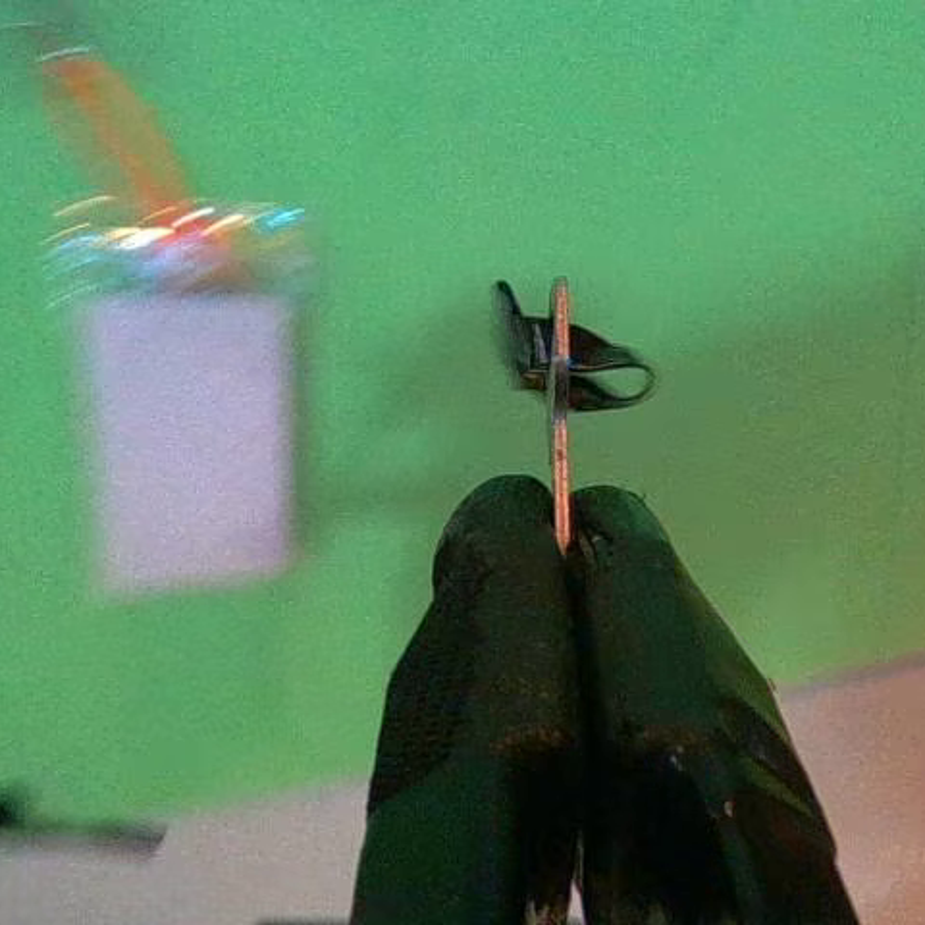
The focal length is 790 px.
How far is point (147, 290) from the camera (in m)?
0.222
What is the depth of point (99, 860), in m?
0.377
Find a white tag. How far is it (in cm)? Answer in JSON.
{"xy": [184, 509], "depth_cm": 23.7}
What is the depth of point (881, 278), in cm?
25.4
